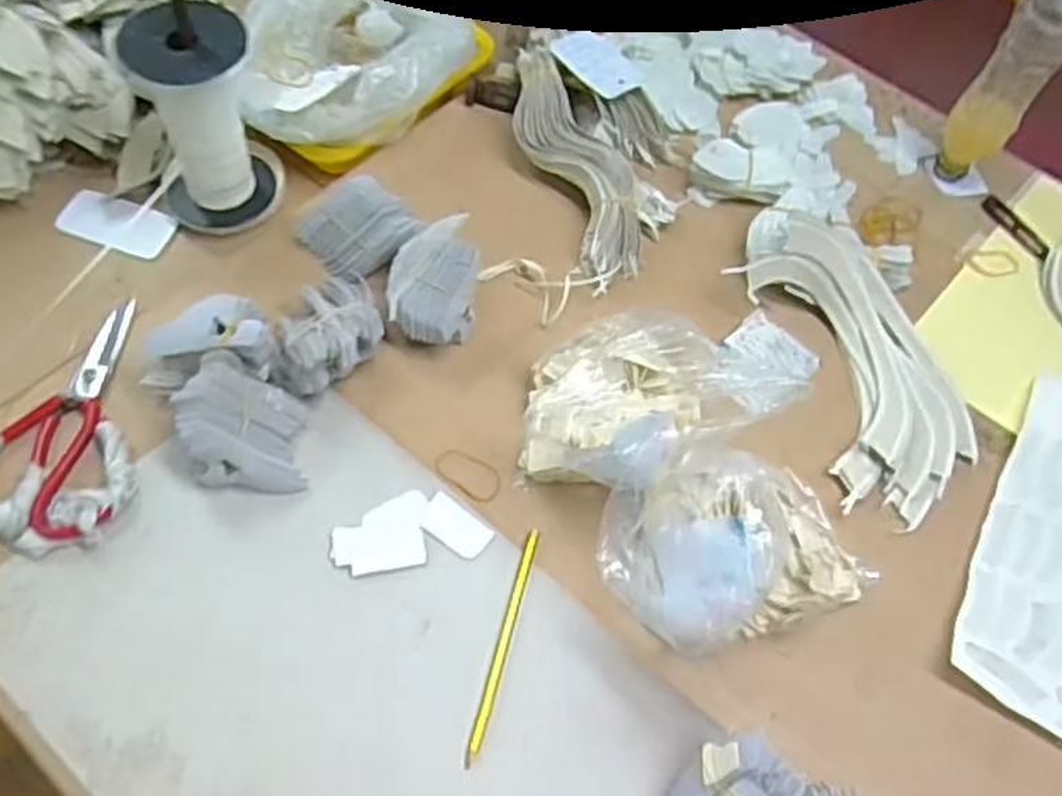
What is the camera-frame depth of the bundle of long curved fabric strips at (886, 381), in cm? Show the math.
Opposite edges: (761, 209), (918, 527)
True span across the view ≈ 28.9 cm
Span in pixels = √((918 - 761)² + (527 - 209)²) = 355 px
Focal length ≈ 890 px
Distance from the camera = focal length · true span / span in pixels = 890 · 28.9 / 355 = 72.5 cm
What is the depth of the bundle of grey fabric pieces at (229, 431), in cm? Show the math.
Opposite edges: (225, 352), (225, 487)
True span across the view ≈ 9.9 cm
Span in pixels = 487 - 352 = 135 px
Distance from the camera = focal length · true span / span in pixels = 890 · 9.9 / 135 = 65.3 cm
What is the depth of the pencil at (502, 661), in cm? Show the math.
Opposite edges: (535, 530), (467, 769)
True span across the view ≈ 17.1 cm
Span in pixels = √((535 - 467)² + (769 - 530)²) = 248 px
Distance from the camera = focal length · true span / span in pixels = 890 · 17.1 / 248 = 61.4 cm
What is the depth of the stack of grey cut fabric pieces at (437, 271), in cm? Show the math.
Opposite edges: (443, 217), (443, 345)
True span across the view ≈ 10.4 cm
Span in pixels = 345 - 217 = 128 px
Distance from the camera = focal length · true span / span in pixels = 890 · 10.4 / 128 = 72.3 cm
